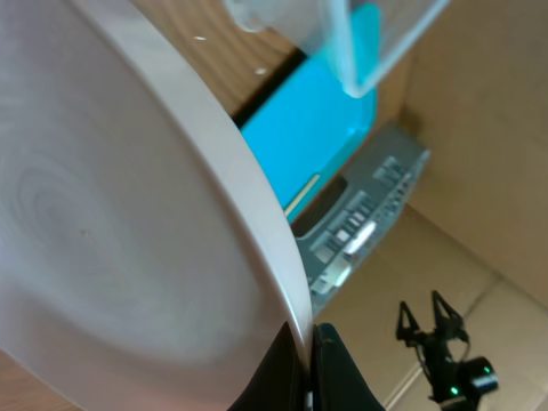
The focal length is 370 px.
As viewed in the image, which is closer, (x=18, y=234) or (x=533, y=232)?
(x=18, y=234)

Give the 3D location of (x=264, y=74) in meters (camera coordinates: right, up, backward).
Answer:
(-0.008, 0.117, -0.334)

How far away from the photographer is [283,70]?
1.151 ft

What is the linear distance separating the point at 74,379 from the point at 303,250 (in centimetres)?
54.2

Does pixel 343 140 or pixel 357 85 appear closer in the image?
pixel 357 85

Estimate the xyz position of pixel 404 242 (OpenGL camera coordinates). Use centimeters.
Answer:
(44.8, -12.7, -123.4)

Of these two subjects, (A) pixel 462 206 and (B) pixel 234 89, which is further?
(A) pixel 462 206

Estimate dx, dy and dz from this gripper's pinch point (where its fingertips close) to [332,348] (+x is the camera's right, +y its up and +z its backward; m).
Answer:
(0.004, 0.005, 0.020)

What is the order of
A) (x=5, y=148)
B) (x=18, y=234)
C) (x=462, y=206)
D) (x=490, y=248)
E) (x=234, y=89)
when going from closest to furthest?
(x=5, y=148), (x=18, y=234), (x=234, y=89), (x=462, y=206), (x=490, y=248)

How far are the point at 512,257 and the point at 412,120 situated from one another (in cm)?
50.8

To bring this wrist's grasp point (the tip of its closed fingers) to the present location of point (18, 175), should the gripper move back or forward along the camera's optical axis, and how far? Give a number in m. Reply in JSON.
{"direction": "forward", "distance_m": 0.032}

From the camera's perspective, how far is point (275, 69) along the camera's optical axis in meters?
0.340

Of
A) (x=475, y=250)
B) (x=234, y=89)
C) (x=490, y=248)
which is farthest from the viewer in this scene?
(x=475, y=250)

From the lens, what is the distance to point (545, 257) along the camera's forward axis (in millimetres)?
809

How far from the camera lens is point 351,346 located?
119.6cm

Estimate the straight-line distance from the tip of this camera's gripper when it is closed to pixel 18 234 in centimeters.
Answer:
11.6

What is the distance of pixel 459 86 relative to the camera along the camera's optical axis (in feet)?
1.919

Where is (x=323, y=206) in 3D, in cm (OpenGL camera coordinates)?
(9.7, -0.1, -71.0)

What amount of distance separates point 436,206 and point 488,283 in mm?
362

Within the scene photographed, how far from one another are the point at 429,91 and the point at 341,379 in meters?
0.696

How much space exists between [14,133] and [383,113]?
654 millimetres

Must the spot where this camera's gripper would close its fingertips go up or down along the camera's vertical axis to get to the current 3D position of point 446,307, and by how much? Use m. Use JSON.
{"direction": "down", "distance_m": 0.183}

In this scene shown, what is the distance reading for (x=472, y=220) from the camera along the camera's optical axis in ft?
3.122

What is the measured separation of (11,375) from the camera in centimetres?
33.1

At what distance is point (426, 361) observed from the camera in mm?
740

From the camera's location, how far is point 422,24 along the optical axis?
0.807 feet

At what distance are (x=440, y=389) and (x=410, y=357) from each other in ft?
1.534
